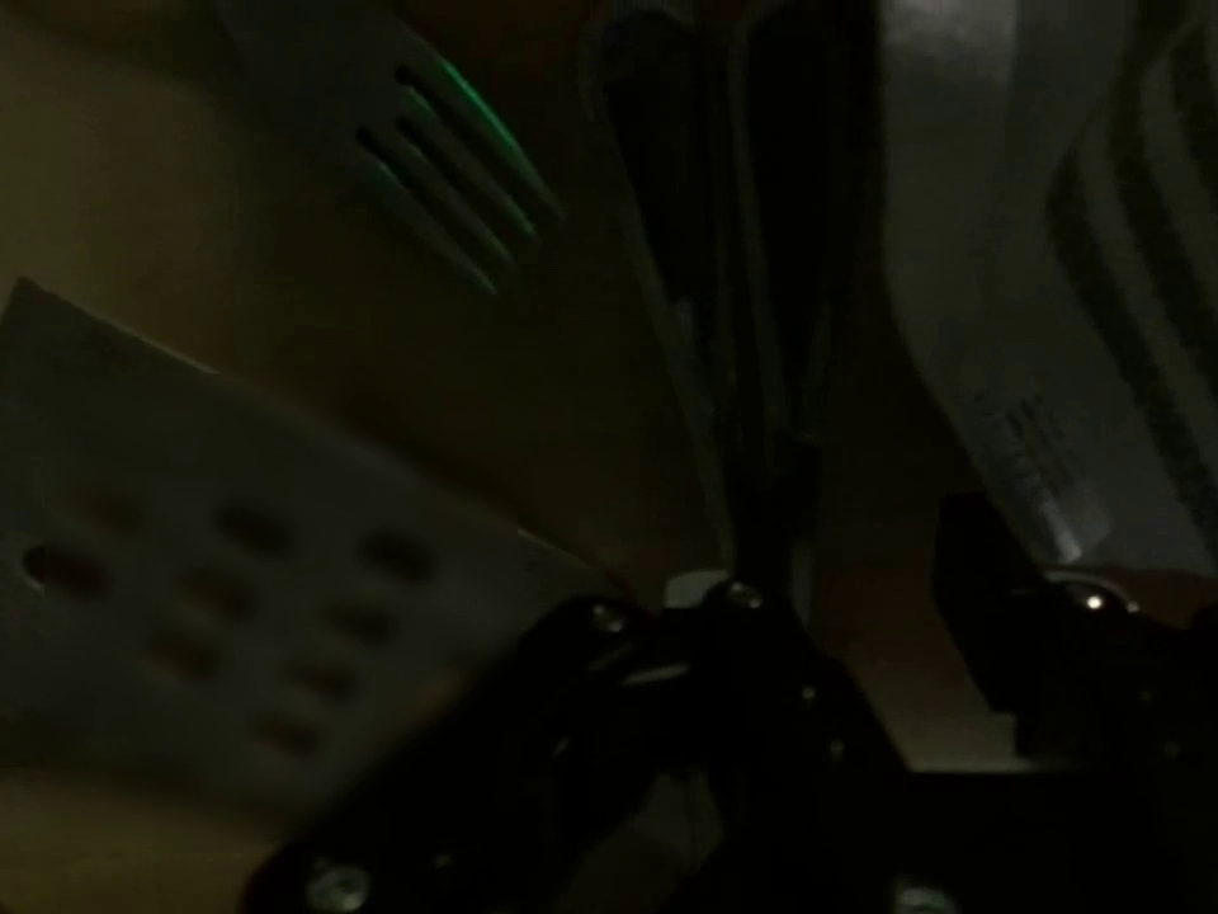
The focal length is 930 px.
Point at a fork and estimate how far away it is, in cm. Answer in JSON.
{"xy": [350, 78], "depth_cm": 15.5}
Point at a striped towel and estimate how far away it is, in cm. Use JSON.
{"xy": [1195, 319], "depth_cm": 14.7}
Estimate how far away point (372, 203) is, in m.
0.17
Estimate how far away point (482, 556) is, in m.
0.19
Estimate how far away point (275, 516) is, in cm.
17.9
